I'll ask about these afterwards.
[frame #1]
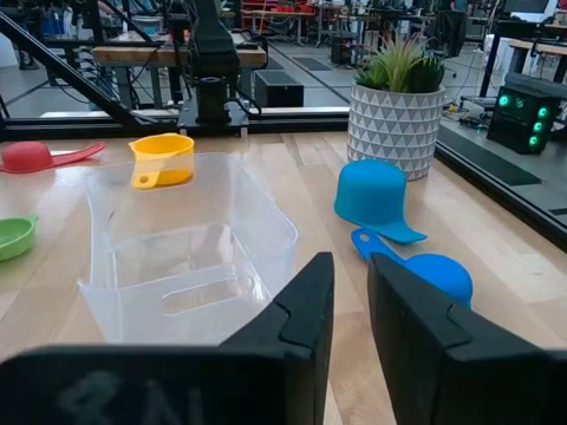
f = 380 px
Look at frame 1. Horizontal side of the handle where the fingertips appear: left
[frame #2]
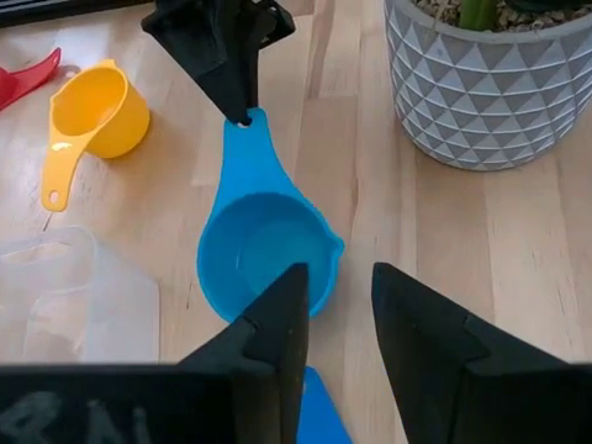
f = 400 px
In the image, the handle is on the left.
